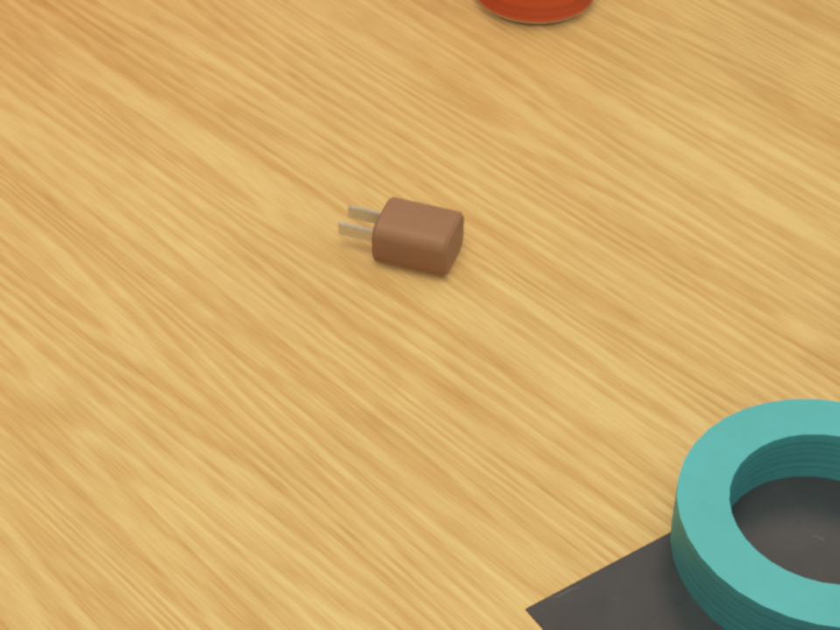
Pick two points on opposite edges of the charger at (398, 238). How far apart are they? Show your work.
Physical span ≈ 3.0 cm
Edges: (392, 264), (408, 199)
Span in pixels = √((408 − 392)² + (264 − 199)²) = 67 px
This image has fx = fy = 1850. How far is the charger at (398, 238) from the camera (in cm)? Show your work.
Distance = focal length × physical span ÷ span in pixels = 1850 × 3.0 ÷ 67 = 82.8 cm
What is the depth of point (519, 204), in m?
0.868
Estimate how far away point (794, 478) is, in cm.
74.0
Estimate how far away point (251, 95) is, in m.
0.930
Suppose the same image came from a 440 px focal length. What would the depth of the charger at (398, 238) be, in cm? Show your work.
Distance = focal length × physical span ÷ span in pixels = 440 × 3.0 ÷ 67 = 19.7 cm
